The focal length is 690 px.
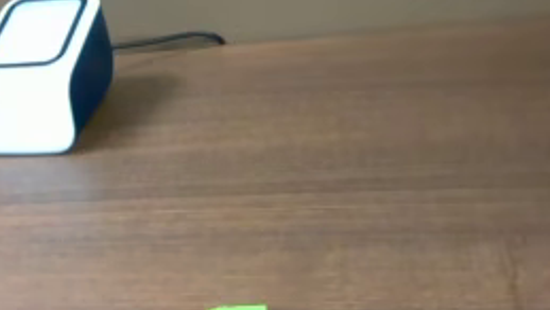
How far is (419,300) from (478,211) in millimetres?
76

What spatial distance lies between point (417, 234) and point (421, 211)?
0.02 metres

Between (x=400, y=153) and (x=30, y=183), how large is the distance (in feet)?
0.84

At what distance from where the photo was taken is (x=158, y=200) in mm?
448

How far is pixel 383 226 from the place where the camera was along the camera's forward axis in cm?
39.8

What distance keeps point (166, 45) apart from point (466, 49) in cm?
27.3

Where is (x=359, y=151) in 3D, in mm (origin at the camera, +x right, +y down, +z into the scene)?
(56, -3, 464)

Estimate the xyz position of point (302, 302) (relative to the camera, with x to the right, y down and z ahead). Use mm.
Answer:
(13, 73, 358)

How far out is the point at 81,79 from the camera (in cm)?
51.0

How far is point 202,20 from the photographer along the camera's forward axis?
2.066ft

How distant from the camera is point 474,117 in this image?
1.571ft

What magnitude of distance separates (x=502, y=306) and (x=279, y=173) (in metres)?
0.17

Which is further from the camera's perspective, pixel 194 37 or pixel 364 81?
pixel 194 37

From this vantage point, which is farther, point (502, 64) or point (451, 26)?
point (451, 26)

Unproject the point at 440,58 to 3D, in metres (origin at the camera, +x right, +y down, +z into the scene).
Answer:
(0.134, -0.079, 0.561)

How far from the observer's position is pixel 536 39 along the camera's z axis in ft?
1.85

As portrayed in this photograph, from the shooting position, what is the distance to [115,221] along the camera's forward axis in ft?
1.42

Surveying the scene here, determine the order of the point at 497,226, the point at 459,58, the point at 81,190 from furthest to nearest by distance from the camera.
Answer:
the point at 459,58 → the point at 81,190 → the point at 497,226

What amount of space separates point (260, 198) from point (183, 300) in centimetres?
9.0

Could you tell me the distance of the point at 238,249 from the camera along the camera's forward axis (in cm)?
39.8

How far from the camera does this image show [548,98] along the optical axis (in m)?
0.49

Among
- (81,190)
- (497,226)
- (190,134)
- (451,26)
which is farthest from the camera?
(451,26)

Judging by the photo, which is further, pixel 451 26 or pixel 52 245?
pixel 451 26
